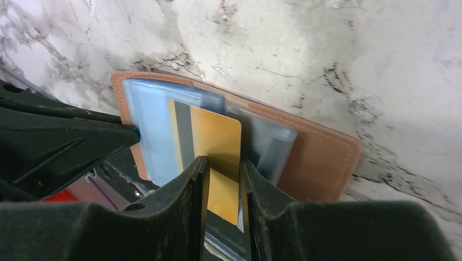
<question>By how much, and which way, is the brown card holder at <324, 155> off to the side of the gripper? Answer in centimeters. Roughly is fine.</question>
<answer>Right 5 cm</answer>
